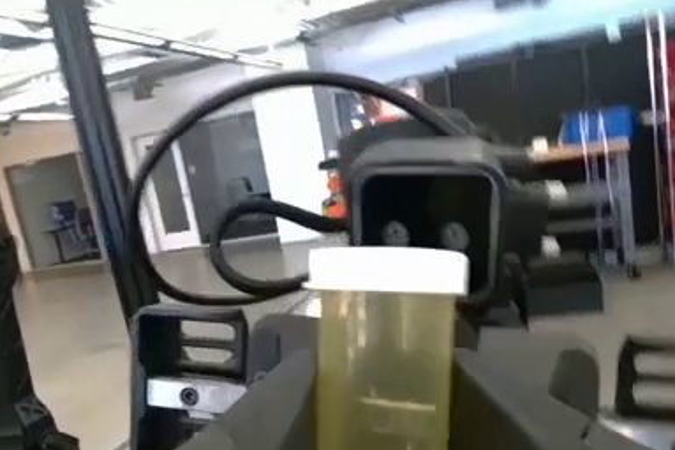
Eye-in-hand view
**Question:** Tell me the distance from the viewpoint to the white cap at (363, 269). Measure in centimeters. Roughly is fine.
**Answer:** 9 centimeters

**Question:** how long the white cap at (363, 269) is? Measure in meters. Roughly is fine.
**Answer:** 0.03 meters

